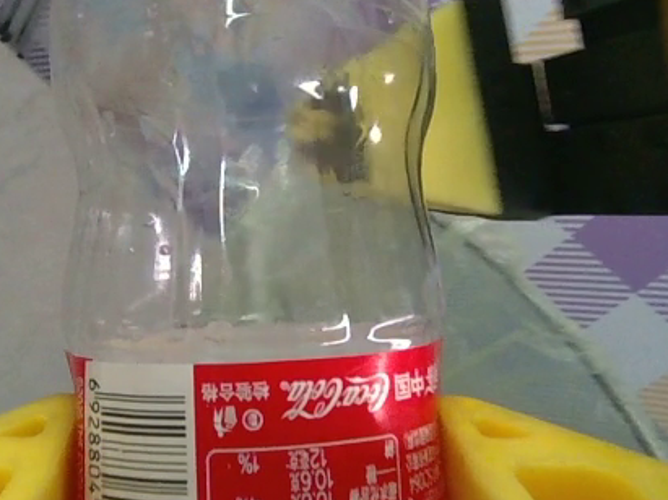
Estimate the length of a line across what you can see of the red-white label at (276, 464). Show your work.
Actual size: about 4.3 cm
Endpoints: (78, 468), (441, 462)
Size in the image = sqrt((441 - 78)^2 + (468 - 462)^2) = 363 px
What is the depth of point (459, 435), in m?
0.076
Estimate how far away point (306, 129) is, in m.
0.079
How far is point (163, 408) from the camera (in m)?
0.068
